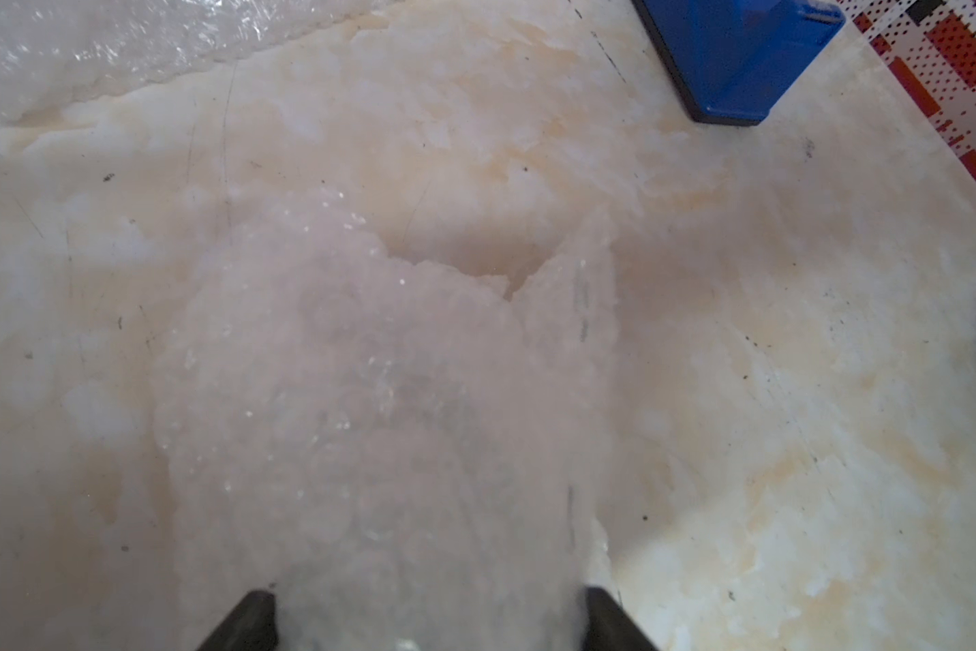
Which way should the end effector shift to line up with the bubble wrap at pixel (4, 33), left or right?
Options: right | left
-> left
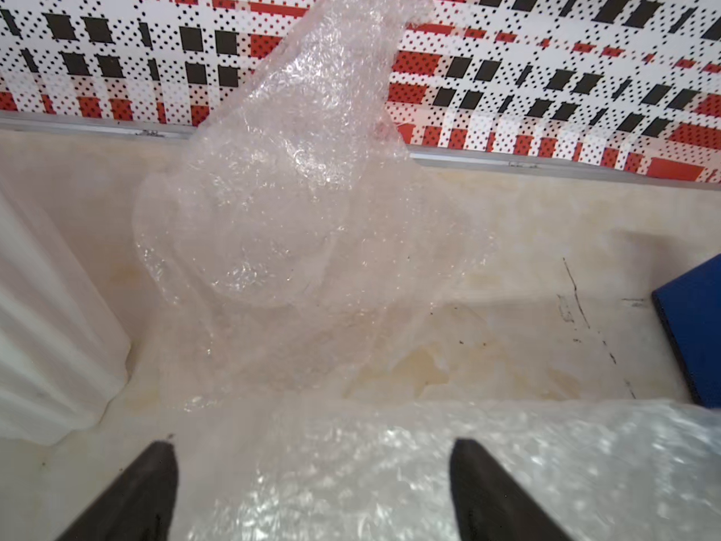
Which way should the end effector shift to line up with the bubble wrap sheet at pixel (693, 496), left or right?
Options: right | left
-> right
